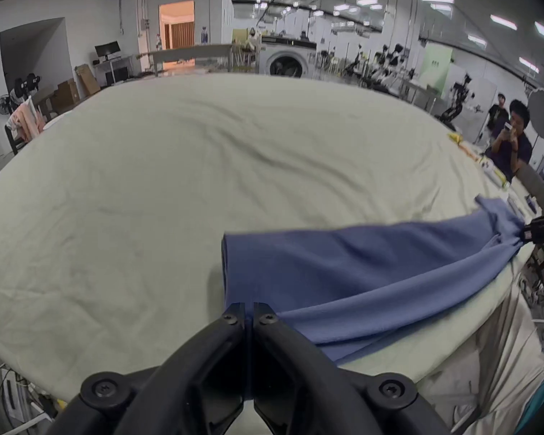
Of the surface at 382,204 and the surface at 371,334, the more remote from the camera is the surface at 382,204.
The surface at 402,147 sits 390 mm from the camera.
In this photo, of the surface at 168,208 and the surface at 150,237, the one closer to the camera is the surface at 150,237.
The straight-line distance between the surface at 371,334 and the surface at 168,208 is 226 mm.
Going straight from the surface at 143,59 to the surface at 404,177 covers 7100 mm.
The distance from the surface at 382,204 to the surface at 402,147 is 258 mm.
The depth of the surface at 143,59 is 3995 mm.
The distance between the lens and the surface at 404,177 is 299 mm.
